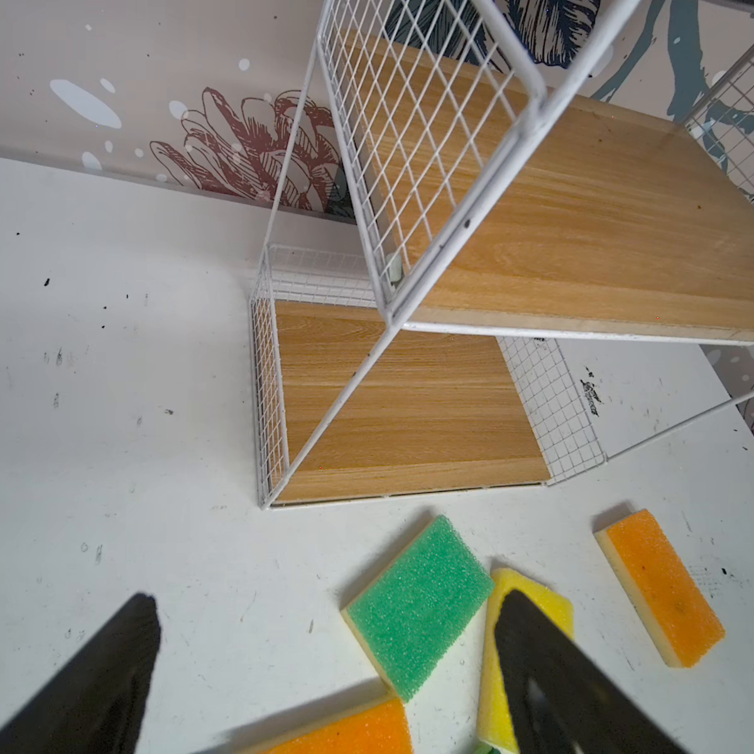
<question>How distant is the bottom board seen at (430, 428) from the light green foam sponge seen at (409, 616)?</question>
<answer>The distance from the light green foam sponge seen at (409, 616) to the bottom board seen at (430, 428) is 159 millimetres.</answer>
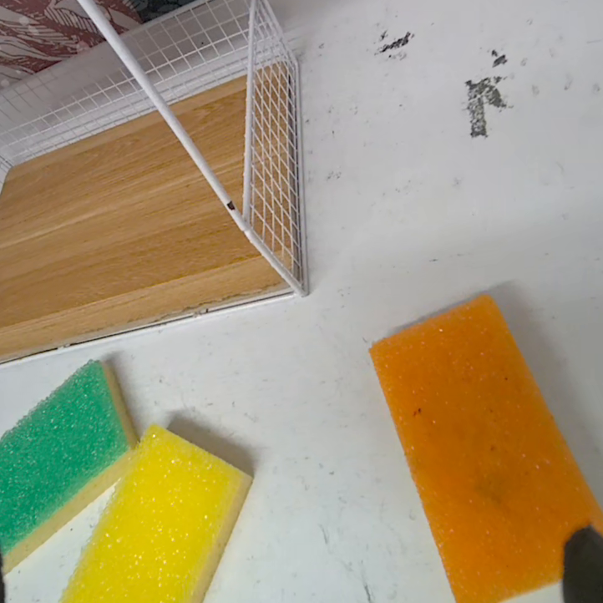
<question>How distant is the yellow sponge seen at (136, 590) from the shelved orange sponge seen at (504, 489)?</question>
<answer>The distance from the shelved orange sponge seen at (504, 489) to the yellow sponge seen at (136, 590) is 185 millimetres.</answer>
